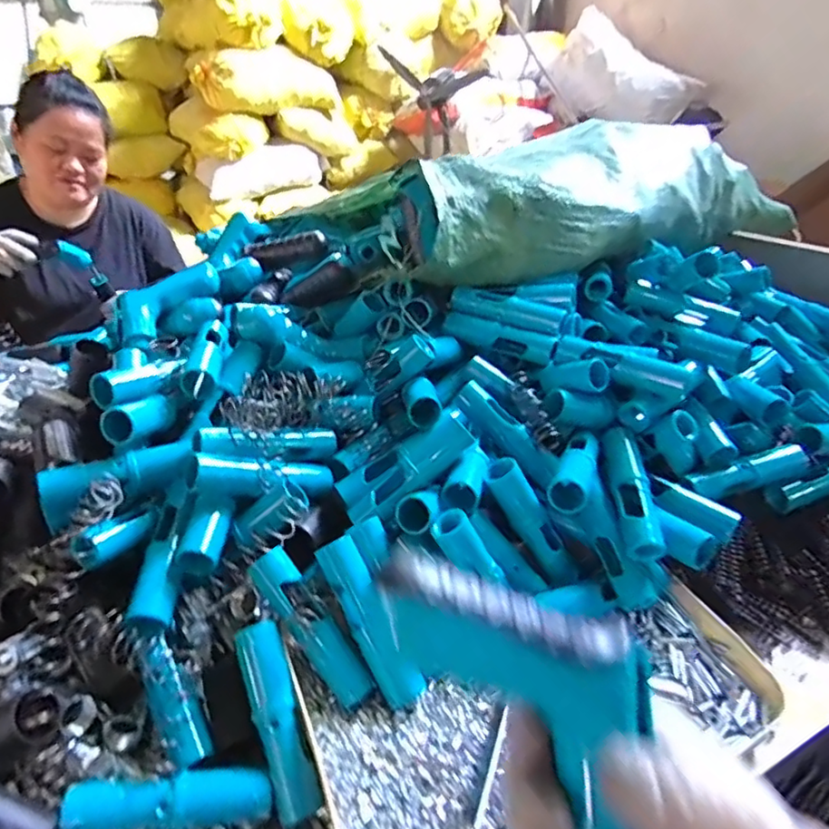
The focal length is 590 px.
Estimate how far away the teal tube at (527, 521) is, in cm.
49.8
